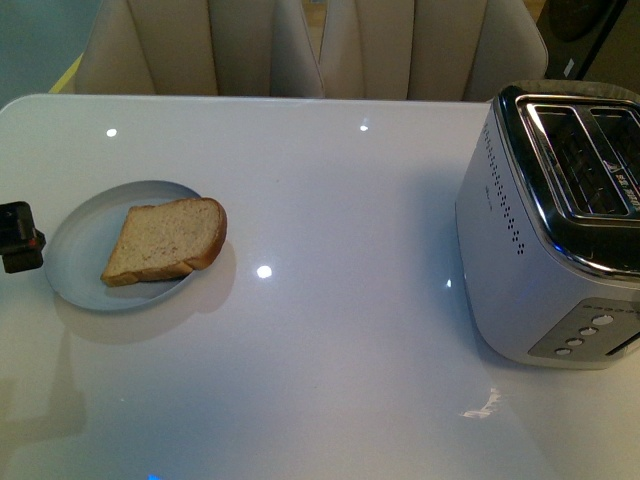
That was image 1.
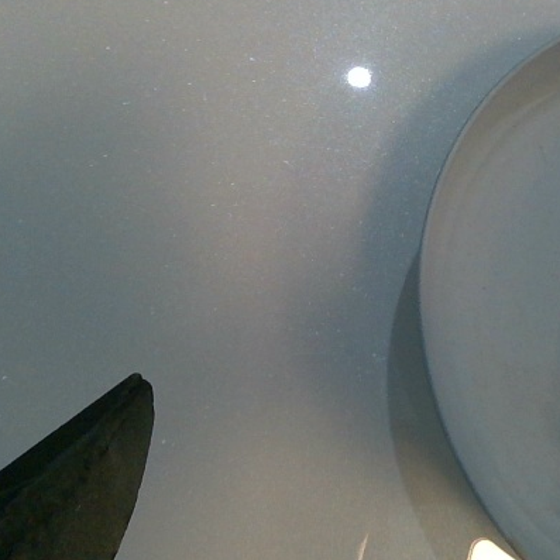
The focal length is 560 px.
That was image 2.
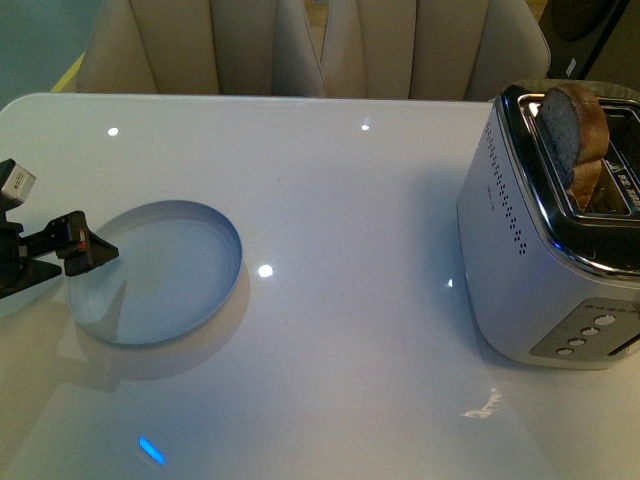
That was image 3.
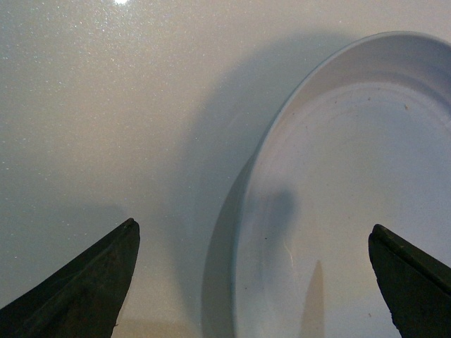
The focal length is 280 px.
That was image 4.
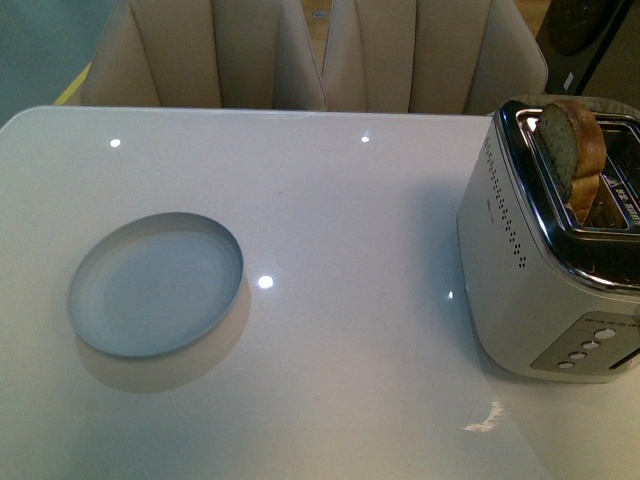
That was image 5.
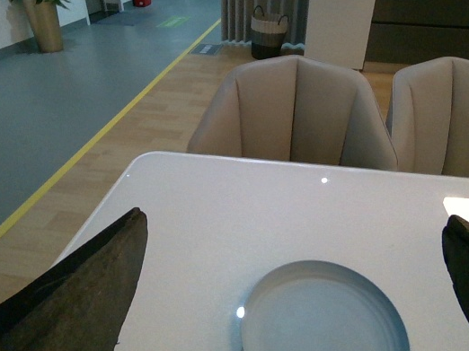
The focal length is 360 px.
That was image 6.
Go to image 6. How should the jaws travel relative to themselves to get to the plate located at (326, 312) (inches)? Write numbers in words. Right three inches, then down fourteen inches, then forward eight inches
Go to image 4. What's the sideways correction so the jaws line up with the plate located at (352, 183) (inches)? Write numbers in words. Right two inches
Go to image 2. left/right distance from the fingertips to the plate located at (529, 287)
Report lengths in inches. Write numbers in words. Right two inches
